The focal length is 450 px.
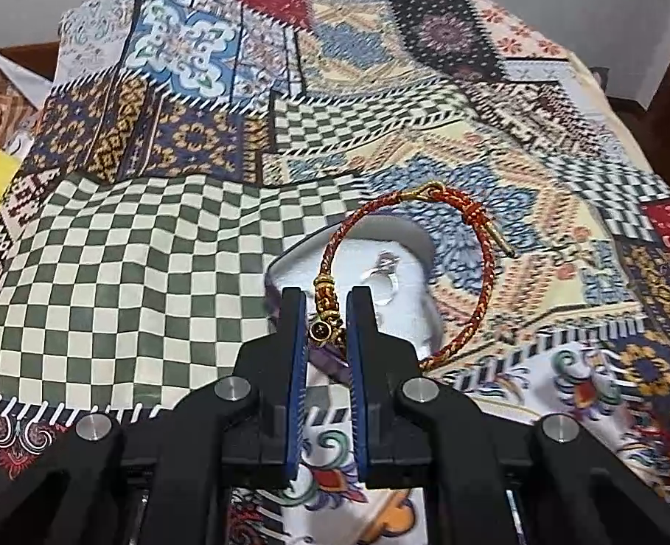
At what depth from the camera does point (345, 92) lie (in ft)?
1.63

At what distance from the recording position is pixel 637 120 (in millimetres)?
1809

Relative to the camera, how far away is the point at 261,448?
3.03 inches

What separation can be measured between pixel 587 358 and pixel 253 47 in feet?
1.50

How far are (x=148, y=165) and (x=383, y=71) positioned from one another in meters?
0.34

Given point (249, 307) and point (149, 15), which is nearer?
point (249, 307)

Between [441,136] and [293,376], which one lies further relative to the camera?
[441,136]

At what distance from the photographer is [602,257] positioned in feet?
0.91

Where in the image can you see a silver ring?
(388, 270)

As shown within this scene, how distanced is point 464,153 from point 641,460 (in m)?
0.28

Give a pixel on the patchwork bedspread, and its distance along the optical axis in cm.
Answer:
(152, 244), 26.5 cm

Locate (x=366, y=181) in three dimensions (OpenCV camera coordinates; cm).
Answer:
(2.4, -6.9, 34.0)

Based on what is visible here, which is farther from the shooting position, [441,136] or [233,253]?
[441,136]

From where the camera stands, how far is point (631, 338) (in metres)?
0.24

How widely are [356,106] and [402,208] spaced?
0.685 ft

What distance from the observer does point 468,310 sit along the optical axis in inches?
10.84

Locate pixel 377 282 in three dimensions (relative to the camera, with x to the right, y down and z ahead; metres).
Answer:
(0.024, 0.006, 0.257)

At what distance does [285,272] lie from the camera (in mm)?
250

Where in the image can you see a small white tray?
(406,310)

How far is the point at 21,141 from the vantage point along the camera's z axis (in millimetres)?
455
